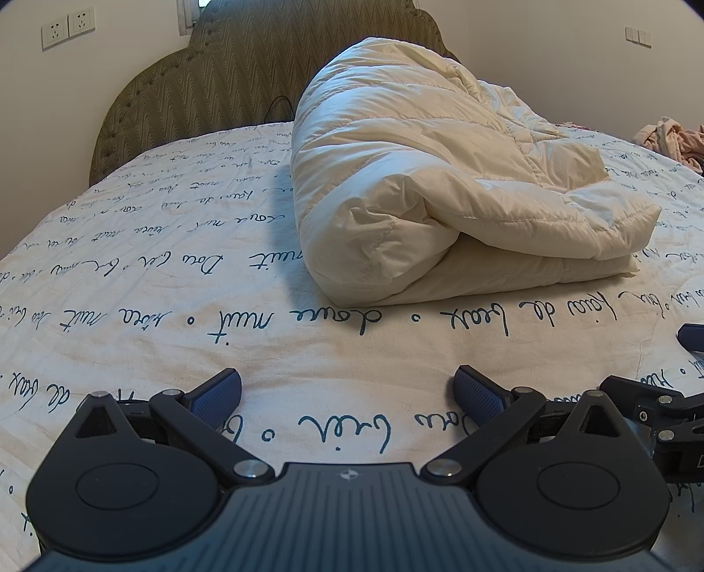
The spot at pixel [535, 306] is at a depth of 172 mm.
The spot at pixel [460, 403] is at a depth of 122 mm.
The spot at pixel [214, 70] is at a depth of 785 mm.
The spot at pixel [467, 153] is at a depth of 188 mm.
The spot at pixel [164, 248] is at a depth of 243 mm.
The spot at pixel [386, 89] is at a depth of 216 mm.
